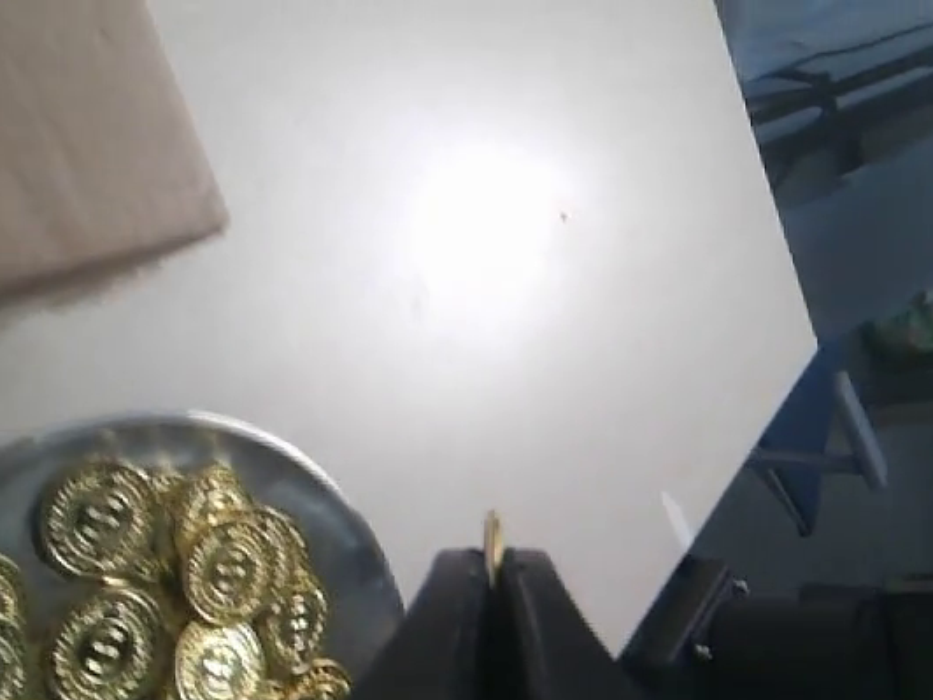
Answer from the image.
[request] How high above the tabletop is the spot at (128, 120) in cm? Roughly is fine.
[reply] 10 centimeters
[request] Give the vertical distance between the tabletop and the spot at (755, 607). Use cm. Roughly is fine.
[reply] 5 centimeters
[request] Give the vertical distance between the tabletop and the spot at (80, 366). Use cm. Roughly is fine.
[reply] 0 centimeters
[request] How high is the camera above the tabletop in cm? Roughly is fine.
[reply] 26 centimeters
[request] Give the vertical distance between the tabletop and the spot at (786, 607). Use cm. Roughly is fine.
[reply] 7 centimeters
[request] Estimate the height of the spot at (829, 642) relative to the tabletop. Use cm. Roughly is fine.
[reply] 10 centimeters
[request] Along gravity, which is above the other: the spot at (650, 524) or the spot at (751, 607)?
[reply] the spot at (751, 607)
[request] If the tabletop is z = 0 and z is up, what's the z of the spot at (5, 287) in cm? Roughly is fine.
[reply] 10 centimeters
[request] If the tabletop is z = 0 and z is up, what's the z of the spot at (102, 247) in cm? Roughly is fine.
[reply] 10 centimeters
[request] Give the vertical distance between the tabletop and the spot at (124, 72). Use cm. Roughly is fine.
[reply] 10 centimeters
